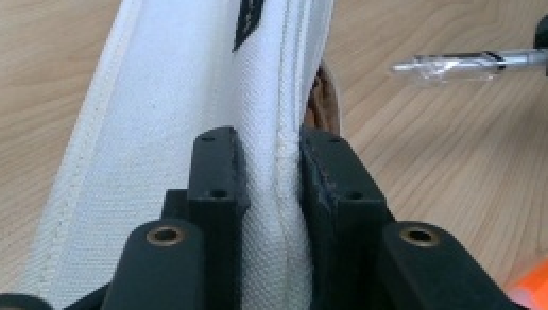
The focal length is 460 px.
I'm checking: the pen at <470, 62> further than 10 centimetres from the camera? Answer yes or no.
=> Yes.
How far is the spot at <368, 92> from where the picture was taken? Round it.
=> Estimated at 27 centimetres.
Not the pixel distance, the real one: how far is the pen at <470, 62> from the spot at <449, 151>? Round it.
=> Close to 6 centimetres.
What's the 3D distance the spot at <368, 92> to the spot at <153, 207>? Round it.
=> It comes to 15 centimetres.
Camera distance of the spot at <381, 109>? Round it.
=> The spot at <381, 109> sits about 27 centimetres away.
